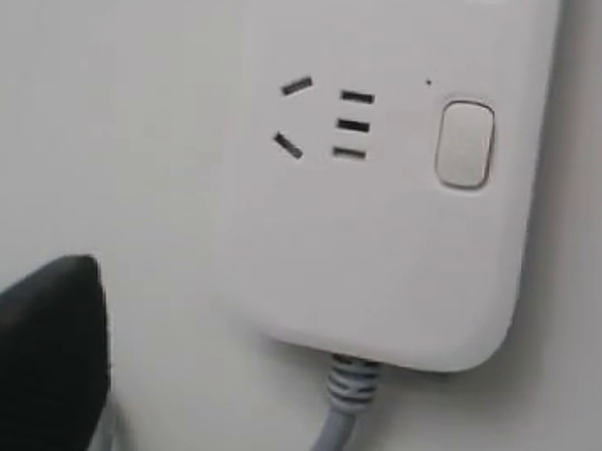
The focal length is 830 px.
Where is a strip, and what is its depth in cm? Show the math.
Location: (402, 98)
Opposite edges: (225, 143), (534, 183)
Size in the image = √((534 - 225)² + (183 - 143)²) = 312 px
Physical size ≈ 6.9 cm
Distance = focal length · physical size / size in the image = 830 · 6.9 / 312 = 18.4 cm
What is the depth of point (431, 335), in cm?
17.5
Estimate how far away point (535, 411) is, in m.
0.204
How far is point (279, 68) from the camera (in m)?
0.184
